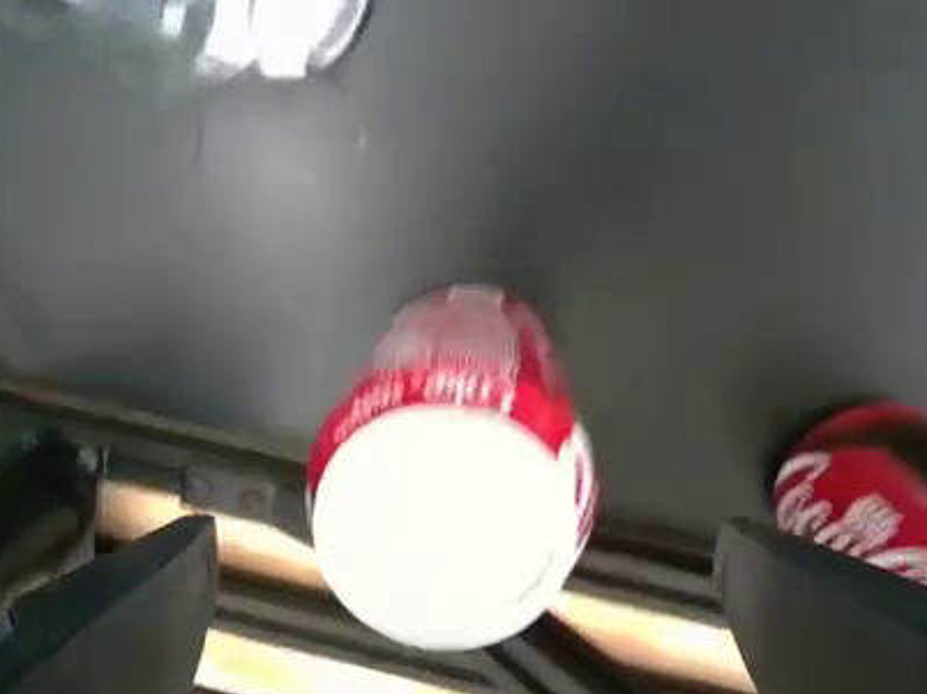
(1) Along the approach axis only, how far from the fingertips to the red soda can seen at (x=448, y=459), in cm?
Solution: 4.2 cm
